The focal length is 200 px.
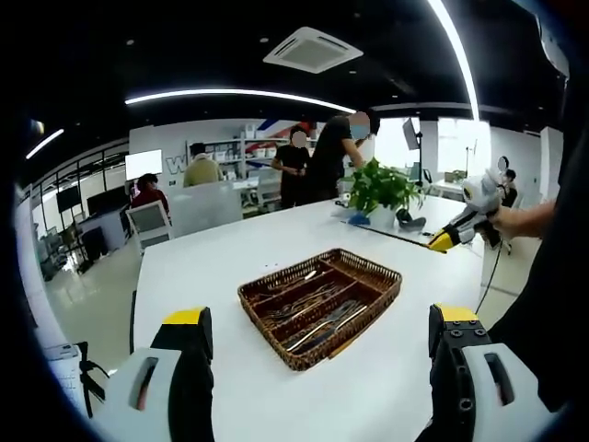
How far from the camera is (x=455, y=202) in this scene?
1.521 m

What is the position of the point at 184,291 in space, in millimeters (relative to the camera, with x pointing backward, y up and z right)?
(-478, -197, -397)

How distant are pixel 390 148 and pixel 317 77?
2.955 meters

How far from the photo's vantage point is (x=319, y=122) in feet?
19.228

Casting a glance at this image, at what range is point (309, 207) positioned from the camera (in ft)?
4.540

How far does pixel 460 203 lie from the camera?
57.22 inches

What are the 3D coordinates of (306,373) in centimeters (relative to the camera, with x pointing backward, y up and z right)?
(-27.5, -26.0, -1.4)

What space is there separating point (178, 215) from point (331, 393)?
1.124 meters

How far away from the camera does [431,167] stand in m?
4.466

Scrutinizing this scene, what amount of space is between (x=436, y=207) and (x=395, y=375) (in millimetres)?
1423

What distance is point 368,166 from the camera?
911 millimetres

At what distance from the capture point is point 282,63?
6.103 ft

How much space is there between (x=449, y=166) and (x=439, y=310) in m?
5.538

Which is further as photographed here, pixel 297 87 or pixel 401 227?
pixel 297 87

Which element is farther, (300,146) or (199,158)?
(300,146)

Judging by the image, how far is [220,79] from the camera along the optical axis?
242.8 centimetres

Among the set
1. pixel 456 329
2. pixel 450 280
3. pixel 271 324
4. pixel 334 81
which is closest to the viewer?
pixel 456 329

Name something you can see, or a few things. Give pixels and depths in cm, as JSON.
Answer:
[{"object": "white table", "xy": [212, 267], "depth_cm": 62.4}, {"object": "brown wicker tray", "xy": [368, 269], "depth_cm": 54.7}, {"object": "potted plant", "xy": [379, 189], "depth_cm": 80.5}]
